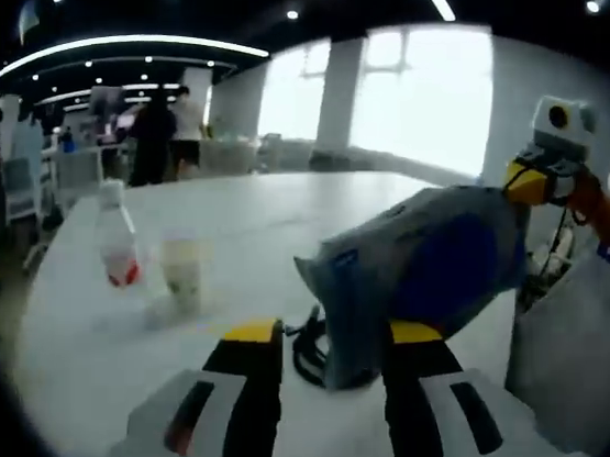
Report the depth value at the point at 373,180. (Unit: feet) No need to be exact.
5 feet
What's the distance between the point at 373,180 and the point at 492,257? (Unit: feet) No need to be exact.
5 feet
Tell me the distance from the viewpoint to the point at 452,119. (Unit: feet) No need to be exact.
6 feet
depth check: the point at 185,296 vs the point at 267,146, which is farther
the point at 267,146
